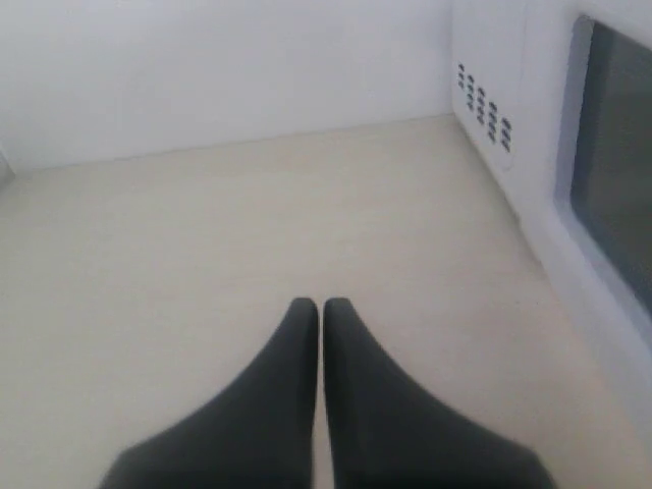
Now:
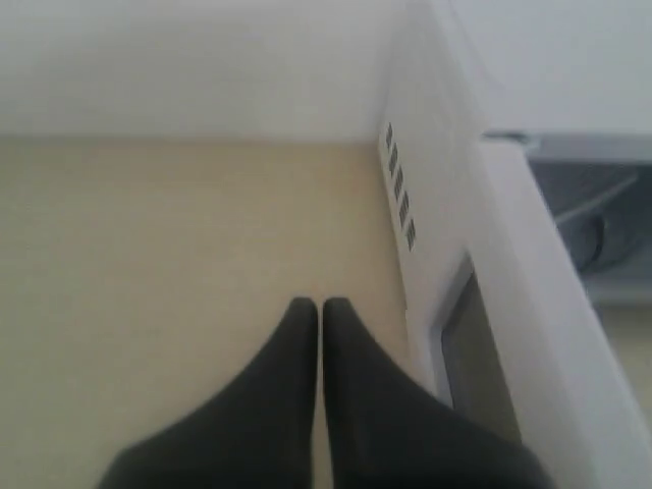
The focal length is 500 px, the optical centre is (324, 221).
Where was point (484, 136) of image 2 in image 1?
out of view
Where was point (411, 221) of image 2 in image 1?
[502, 121]
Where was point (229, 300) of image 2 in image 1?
[307, 248]
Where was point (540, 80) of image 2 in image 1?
out of view
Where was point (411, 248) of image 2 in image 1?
[509, 149]
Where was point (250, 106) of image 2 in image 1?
[313, 90]
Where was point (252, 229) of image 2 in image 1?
[326, 193]
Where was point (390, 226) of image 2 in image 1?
[482, 169]
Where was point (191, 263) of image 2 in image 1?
[264, 226]
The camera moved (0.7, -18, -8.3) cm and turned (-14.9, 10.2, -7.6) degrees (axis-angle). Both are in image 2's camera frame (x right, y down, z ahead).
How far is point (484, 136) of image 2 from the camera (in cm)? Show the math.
Match in image 1: out of view, so can't triangulate
Depth ≈ 32.7 cm
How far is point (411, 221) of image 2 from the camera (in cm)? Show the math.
Match in image 1: (502, 121)
Lens distortion: small
Without the rotation = (502, 121) rotated by (14.9, -10.2, 7.6) degrees = (438, 5)
Parallax in y = 5 − 221 = -216 px
Pixels from centre = 5 − 221 = -216 px
Depth = (focal length × move down − pixels from centre × move ahead) ÷ parallax = (500 × (-18) − (-216) × (-8.3)) ÷ (-216) = (-9000 − 1792.8) ÷ (-216) = -10792.8 ÷ (-216) = 50.0 cm
